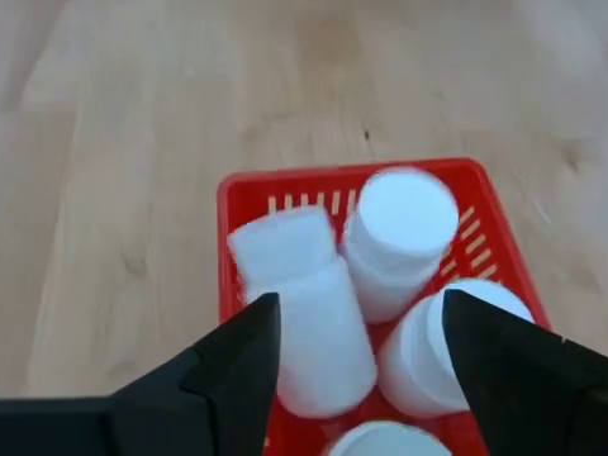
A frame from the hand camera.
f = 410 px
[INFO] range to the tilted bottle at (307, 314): 12.5 cm
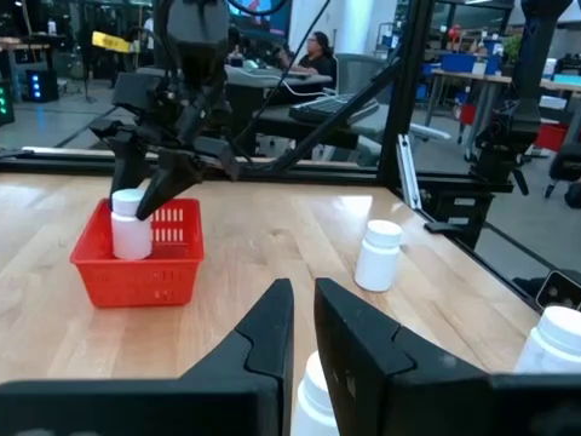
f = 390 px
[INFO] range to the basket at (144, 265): 33.3 cm
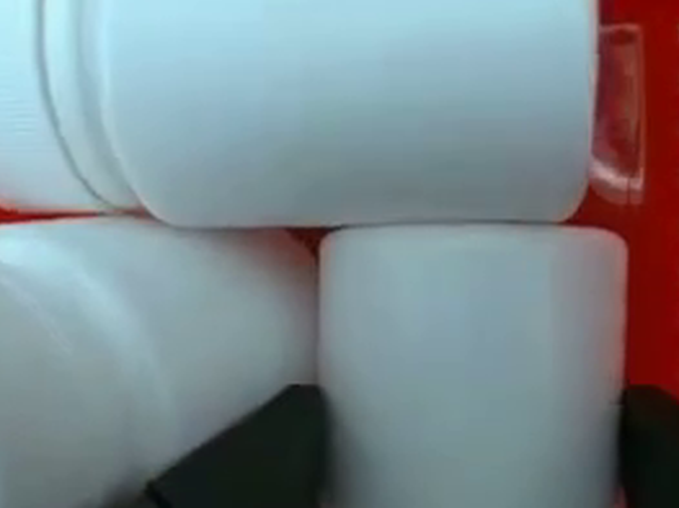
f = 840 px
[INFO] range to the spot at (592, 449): 9.0 cm
